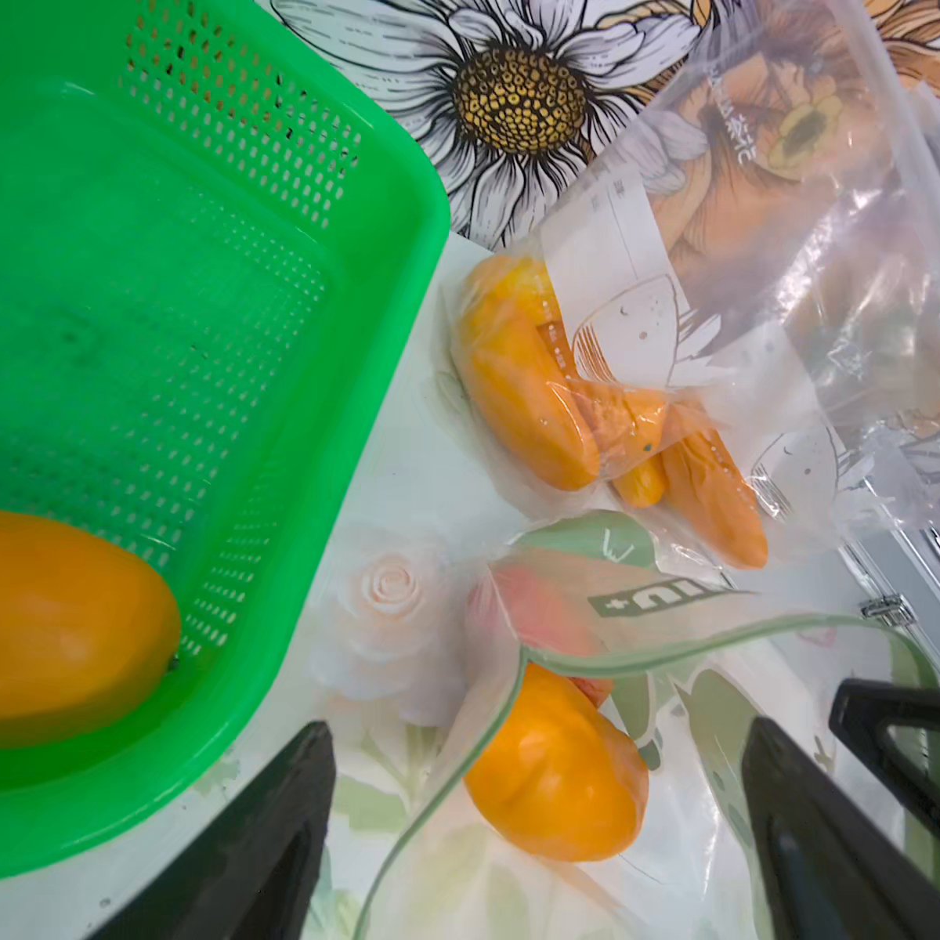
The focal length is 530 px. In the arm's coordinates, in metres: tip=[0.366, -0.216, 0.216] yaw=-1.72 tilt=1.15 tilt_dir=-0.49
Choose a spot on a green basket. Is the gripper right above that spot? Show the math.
Green basket: pixel (131, 223)
Going straight down, the gripper lands at: (266, 792)
Gap right in the picture: about -0.141 m
Gap up in the picture: about 0.261 m
Picture right, in the arm's axes = (cos(yaw), sin(yaw)) = (cos(-1.72), sin(-1.72)) = (-0.149, -0.989)
Picture up, in the arm's axes = (-sin(yaw), cos(yaw)) = (0.989, -0.149)
Move = gap right * picture right + gap up * picture up = -0.141 * (-0.149, -0.989) + 0.261 * (0.989, -0.149) = (0.279, 0.101) m
Target = tip + move = (0.366, -0.216) + (0.279, 0.101) = (0.645, -0.115) m
Distance to move = sqrt(0.279^2 + 0.101^2) = 0.297 m
Lined up (within 0.02 m)? 0.297 >= 0.02, so no
